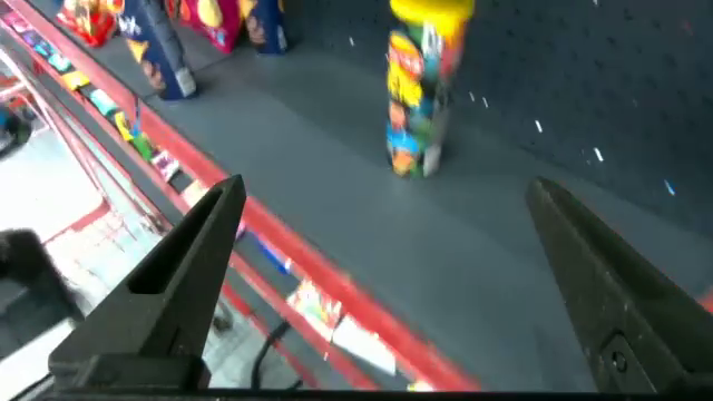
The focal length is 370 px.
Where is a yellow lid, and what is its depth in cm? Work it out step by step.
Position in the image: (449, 18)
Opposite edges: (399, 18), (469, 18)
Size in pixels = 469 - 399 = 70 px
Actual size ≈ 5.7 cm
Depth = focal length × actual size / size in pixels = 370 × 5.7 / 70 = 30.1 cm
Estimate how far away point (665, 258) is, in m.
0.384
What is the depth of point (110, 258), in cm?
142.2
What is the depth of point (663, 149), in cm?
38.3
